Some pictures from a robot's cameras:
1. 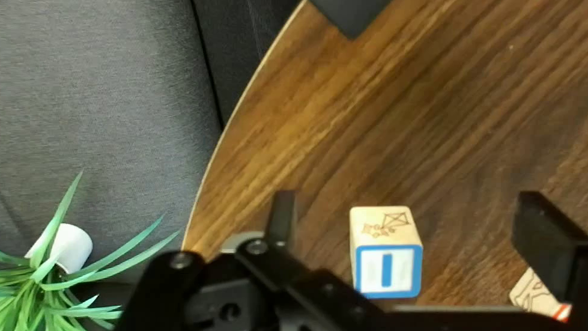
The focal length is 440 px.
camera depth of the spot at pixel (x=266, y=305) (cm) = 11.3
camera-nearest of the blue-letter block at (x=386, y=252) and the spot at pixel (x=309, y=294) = spot at pixel (x=309, y=294)
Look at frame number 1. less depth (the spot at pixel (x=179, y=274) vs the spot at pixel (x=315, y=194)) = spot at pixel (x=179, y=274)
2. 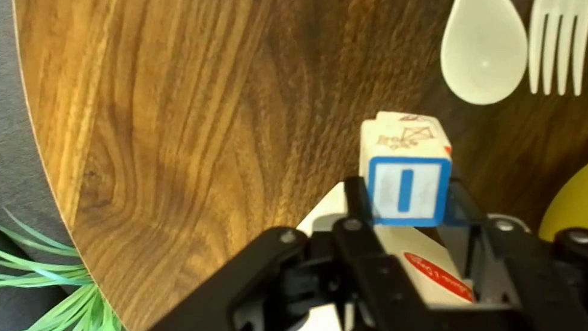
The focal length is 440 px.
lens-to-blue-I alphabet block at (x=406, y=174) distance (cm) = 15.0
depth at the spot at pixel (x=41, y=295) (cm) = 119.2
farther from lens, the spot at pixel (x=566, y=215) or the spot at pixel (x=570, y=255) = spot at pixel (x=566, y=215)
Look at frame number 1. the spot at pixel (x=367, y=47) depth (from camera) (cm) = 17.9
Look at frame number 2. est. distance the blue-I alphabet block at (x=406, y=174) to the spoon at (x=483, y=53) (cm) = 7.8
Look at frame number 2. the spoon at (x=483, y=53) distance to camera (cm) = 18.8
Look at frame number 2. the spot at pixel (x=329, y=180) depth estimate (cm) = 23.6
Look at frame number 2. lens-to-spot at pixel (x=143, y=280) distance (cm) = 28.5
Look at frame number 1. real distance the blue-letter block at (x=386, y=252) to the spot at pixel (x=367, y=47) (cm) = 8.6
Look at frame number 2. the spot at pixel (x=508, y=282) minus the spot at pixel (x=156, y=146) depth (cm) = -13.8
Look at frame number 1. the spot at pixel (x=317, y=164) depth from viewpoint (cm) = 20.2
